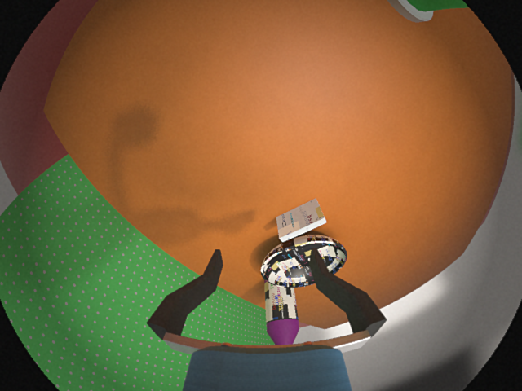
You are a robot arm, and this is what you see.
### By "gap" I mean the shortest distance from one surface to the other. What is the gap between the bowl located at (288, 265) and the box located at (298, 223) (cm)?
Approximately 1.7 centimeters

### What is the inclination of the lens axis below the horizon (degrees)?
Approximately 55 degrees

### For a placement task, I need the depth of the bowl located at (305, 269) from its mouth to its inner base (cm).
Approximately 3.1 centimeters

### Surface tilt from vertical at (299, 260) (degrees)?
Approximately 90 degrees

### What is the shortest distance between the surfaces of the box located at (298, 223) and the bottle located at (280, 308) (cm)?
Approximately 15.5 centimeters

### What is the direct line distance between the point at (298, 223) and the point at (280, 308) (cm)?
Approximately 18.6 centimeters

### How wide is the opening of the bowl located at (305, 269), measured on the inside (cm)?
Approximately 14.4 centimeters

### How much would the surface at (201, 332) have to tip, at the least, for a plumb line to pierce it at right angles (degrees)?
Approximately 90 degrees

